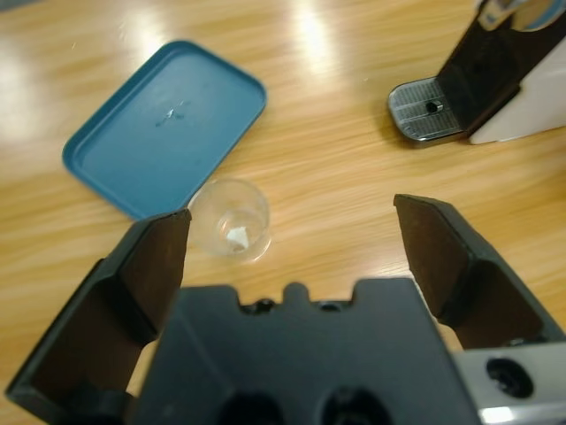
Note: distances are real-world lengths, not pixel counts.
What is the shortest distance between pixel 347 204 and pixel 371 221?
3.6cm

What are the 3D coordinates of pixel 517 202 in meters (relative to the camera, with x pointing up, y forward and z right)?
(0.034, 0.327, 0.288)

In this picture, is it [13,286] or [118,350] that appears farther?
[13,286]

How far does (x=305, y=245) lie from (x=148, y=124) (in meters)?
0.258

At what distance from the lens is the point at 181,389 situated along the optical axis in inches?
1.66

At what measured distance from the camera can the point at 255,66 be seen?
0.366m

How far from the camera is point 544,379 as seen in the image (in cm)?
4.4

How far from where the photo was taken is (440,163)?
1.107 ft

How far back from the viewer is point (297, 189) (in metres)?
0.326

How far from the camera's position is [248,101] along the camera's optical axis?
1.152 ft

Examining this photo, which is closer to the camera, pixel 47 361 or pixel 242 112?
pixel 47 361

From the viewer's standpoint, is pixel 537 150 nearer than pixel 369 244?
No

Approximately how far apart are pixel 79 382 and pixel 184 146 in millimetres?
319

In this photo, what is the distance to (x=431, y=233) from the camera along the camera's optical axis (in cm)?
9.2

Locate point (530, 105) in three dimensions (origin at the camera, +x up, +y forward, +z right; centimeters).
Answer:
(13.2, 27.2, 25.6)

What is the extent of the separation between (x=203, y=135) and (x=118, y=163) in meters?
0.112

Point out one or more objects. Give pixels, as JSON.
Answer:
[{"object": "glass", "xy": [232, 220]}]

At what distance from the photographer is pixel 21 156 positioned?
1.074 ft
